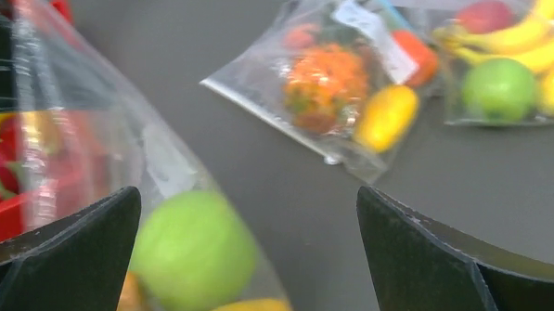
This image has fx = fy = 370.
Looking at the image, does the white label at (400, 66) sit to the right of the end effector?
yes

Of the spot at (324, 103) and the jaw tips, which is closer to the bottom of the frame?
The jaw tips are closer to the bottom edge than the spot at (324, 103).

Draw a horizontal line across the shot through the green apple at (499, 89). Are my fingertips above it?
No.

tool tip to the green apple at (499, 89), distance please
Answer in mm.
404 millimeters from the fingertips.

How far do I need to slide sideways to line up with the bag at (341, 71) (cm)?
About 10 centimeters to the right, I think.

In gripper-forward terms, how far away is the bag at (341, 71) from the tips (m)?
Around 0.24 meters to go.

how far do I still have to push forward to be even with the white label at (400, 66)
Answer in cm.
27 centimeters from the fingertips.

